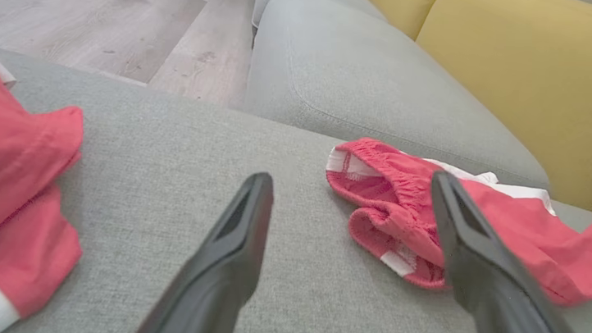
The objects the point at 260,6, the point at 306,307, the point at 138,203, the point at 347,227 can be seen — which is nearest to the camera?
the point at 306,307

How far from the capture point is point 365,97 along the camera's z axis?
0.648m

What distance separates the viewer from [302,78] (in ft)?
2.187

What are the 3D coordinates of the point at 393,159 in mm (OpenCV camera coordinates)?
(74, -5, 296)

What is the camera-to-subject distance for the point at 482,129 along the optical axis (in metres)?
0.726

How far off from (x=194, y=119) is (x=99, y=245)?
170 mm

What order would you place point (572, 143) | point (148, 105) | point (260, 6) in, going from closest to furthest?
1. point (148, 105)
2. point (572, 143)
3. point (260, 6)

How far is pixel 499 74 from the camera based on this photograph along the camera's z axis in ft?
3.346

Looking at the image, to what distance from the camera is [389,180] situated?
268mm

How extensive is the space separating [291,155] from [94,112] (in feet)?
0.499

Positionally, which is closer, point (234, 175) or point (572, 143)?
point (234, 175)

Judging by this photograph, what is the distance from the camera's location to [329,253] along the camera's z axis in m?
0.254

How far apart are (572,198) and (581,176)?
45mm

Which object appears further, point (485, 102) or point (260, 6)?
point (260, 6)

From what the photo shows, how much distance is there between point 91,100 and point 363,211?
0.229 meters

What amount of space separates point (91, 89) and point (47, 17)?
48.01 inches

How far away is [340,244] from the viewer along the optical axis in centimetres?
26.4

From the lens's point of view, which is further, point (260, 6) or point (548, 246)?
point (260, 6)

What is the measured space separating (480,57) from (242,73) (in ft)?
2.696

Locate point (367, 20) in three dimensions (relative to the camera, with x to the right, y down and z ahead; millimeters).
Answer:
(233, -472, 1271)

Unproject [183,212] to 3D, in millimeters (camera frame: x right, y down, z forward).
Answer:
(-65, 27, 246)

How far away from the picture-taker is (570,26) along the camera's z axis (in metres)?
0.837

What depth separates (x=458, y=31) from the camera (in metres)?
1.285
